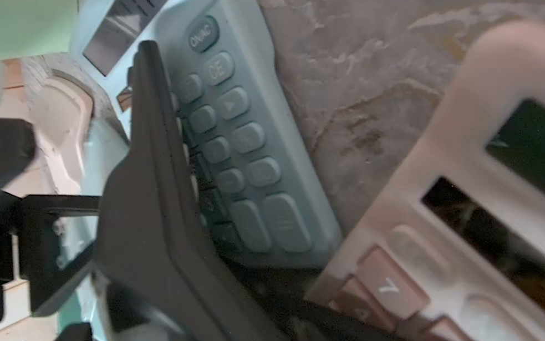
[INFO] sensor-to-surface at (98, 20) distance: 167 millimetres
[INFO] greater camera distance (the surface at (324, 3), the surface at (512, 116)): the surface at (324, 3)
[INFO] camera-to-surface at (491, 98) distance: 82 millimetres
